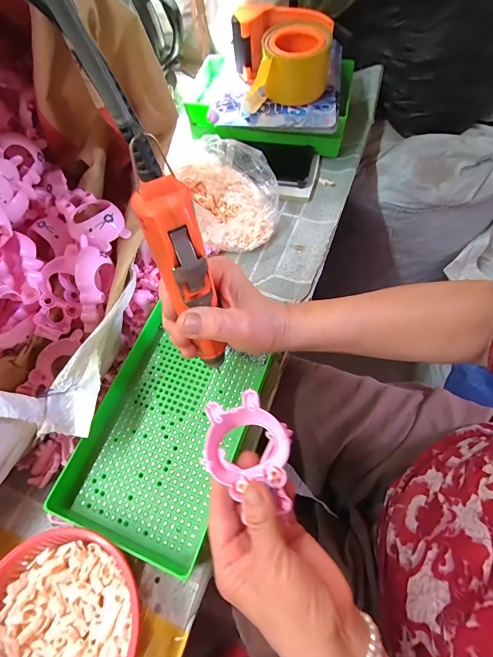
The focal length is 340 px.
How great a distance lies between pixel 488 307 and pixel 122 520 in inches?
15.37

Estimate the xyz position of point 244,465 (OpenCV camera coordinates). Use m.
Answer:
(-0.002, 0.111, 0.274)

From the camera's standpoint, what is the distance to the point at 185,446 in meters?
0.348

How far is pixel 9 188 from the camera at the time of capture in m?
0.368

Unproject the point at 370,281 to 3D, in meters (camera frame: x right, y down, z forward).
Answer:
(0.321, -0.121, 0.883)

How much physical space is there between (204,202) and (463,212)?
1.554 feet

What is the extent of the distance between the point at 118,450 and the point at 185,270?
0.242 meters

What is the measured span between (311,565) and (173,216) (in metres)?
0.248

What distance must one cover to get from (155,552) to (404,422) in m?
0.317

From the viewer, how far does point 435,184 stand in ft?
1.895

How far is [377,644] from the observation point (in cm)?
22.5

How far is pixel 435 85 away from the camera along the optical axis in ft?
1.676

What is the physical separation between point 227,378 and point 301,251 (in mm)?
204

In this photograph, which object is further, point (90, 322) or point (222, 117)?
point (222, 117)

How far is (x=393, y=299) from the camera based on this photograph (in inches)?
12.22

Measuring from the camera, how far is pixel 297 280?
0.440 meters

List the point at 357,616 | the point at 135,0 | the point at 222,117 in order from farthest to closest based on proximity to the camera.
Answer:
the point at 135,0 → the point at 222,117 → the point at 357,616

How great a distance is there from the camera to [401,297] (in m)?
0.313

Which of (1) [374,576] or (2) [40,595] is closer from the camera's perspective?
(2) [40,595]

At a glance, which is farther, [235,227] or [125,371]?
[235,227]

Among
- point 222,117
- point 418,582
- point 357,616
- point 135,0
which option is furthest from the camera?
point 135,0

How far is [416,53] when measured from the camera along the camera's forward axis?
0.486 metres

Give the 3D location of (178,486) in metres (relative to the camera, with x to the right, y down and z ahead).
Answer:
(-0.067, 0.154, 0.331)
